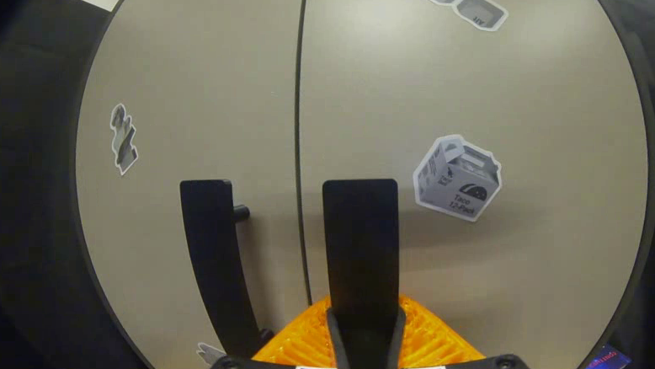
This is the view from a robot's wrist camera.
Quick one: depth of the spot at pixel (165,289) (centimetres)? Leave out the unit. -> 17.3
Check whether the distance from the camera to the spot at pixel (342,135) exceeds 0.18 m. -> No
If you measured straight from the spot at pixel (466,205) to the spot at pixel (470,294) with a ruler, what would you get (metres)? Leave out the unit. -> 0.061
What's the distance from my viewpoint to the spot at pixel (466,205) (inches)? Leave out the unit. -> 5.0
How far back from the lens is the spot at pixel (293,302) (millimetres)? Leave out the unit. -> 150
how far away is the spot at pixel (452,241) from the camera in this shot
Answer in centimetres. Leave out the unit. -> 13.0
